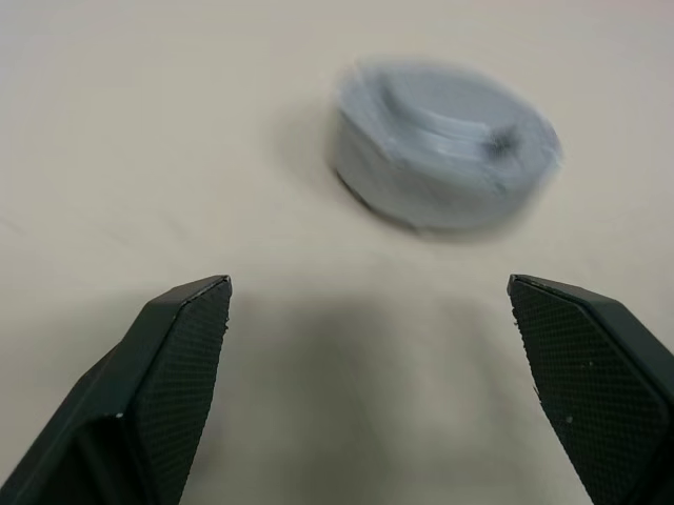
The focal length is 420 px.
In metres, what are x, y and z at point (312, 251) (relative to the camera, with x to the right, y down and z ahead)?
(-0.008, 0.000, 0.140)

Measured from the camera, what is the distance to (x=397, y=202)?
0.146m

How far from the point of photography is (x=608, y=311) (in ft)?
0.237

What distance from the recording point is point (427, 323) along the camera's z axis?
0.128 metres

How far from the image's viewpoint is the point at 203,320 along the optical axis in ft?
0.269

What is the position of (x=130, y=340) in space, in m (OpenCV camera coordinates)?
(-0.033, 0.014, 0.066)

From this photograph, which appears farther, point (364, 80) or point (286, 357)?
point (364, 80)

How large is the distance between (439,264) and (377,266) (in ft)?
0.072

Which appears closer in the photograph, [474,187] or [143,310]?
[143,310]

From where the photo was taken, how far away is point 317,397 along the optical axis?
10.8cm

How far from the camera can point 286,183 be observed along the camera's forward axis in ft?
0.528

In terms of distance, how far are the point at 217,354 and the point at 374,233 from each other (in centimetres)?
7.8

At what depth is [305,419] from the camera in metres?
0.103

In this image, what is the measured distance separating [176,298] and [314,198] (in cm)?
8.8

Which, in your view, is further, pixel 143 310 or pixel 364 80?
pixel 364 80

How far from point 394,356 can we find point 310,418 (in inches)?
1.21

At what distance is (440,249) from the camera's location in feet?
0.485
